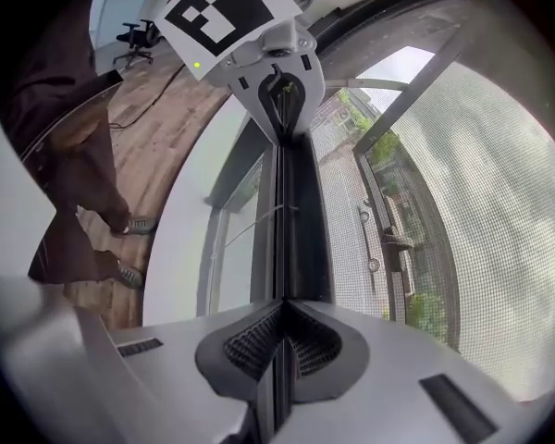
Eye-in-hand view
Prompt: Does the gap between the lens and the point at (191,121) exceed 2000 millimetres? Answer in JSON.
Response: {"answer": false}

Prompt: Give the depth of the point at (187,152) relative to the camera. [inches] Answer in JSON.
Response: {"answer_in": 38.5}

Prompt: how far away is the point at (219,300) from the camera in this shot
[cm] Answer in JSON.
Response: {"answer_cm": 73.3}

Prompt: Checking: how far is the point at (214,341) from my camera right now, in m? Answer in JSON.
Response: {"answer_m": 0.047}

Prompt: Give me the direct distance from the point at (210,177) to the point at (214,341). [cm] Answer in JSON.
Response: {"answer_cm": 115.4}

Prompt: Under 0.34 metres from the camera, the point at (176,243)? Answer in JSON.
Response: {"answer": false}

